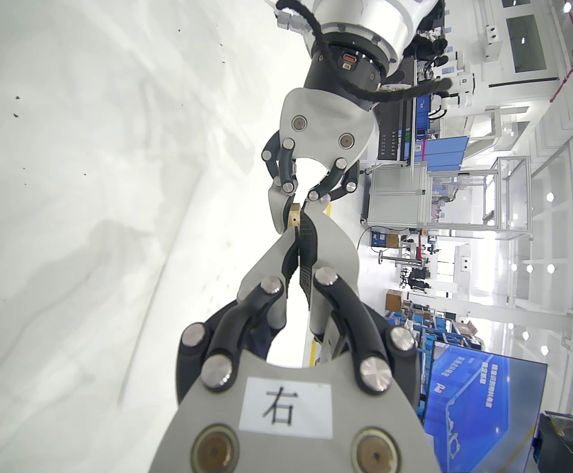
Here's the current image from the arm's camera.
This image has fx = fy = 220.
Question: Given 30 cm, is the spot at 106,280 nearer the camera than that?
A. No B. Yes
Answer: B

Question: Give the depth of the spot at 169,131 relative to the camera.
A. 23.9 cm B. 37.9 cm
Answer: A

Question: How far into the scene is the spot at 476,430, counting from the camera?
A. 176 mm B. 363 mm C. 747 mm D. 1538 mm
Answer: D

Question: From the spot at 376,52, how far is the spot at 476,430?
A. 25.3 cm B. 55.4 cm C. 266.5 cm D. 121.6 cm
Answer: C

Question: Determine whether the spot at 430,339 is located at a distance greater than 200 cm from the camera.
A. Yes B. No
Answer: A

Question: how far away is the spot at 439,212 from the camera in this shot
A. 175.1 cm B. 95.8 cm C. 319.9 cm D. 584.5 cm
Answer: C

